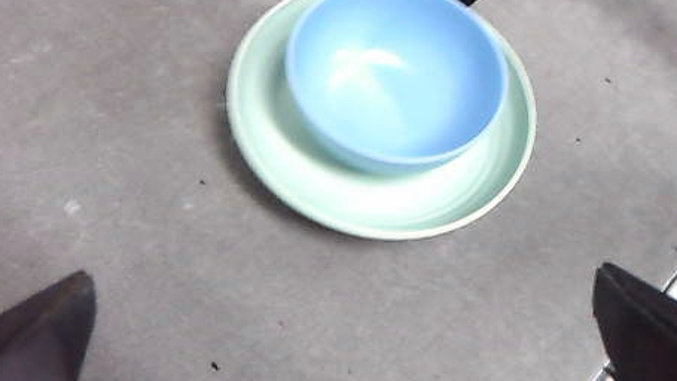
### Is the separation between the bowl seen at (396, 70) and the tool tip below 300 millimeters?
No.

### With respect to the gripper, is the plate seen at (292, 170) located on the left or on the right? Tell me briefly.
Left, that's it.

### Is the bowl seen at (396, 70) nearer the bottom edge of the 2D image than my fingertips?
No.

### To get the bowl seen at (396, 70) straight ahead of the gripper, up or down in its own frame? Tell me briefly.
Move the gripper down.

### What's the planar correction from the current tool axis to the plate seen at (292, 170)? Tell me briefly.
Shift 37 millimeters left and 111 millimeters down.

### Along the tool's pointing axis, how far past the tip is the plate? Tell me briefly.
About 296 millimeters.

